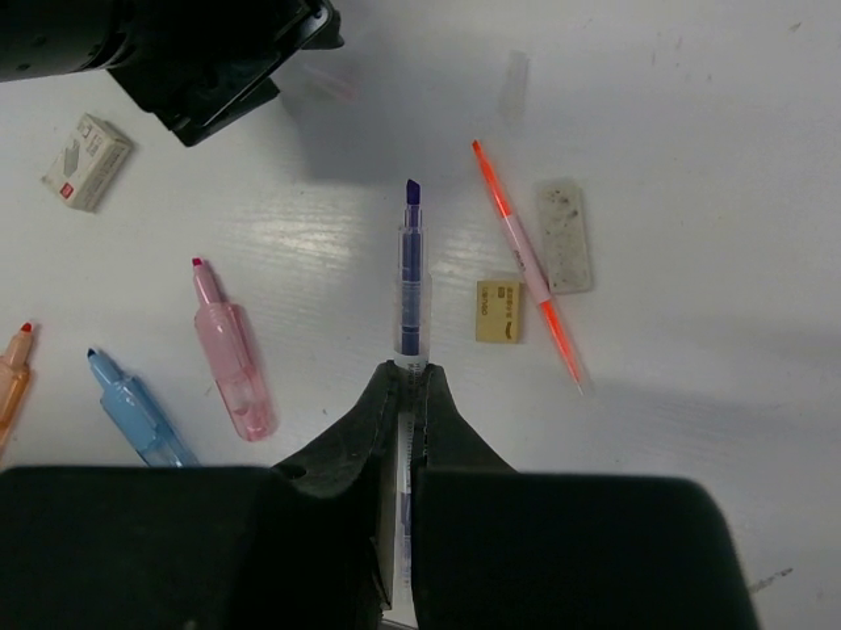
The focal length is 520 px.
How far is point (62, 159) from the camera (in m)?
0.32
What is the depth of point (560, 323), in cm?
26.9
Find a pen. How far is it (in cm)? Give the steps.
Location: (126, 400)
Endpoints: (118, 426), (153, 400)
Apparent size = sqrt((153 - 118)**2 + (426 - 400)**2) = 44 px
Actual size ~ 2.6 cm
Distance from the camera = focal length * actual size / apparent size = 520 * 2.6 / 44 = 30.7 cm
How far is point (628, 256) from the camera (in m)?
0.26
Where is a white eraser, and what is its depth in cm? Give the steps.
Location: (95, 151)
Endpoints: (63, 201), (111, 126)
Apparent size = sqrt((111 - 63)**2 + (201 - 126)**2) = 89 px
Actual size ~ 5.7 cm
Distance from the camera = focal length * actual size / apparent size = 520 * 5.7 / 89 = 33.3 cm
